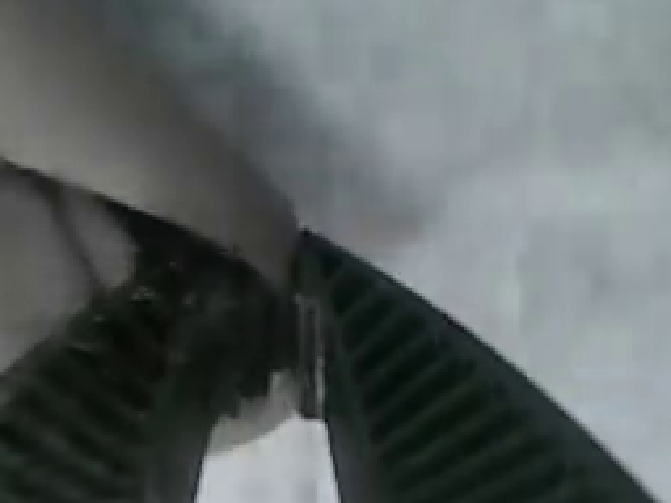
[INFO] depth of the point at (245,239): 127 millimetres
[INFO] the point at (412,127) to the point at (512,166) dist: 12 millimetres
[INFO] measured depth of the point at (192,35): 120 millimetres
[INFO] distance camera to the point at (300,32): 119 millimetres
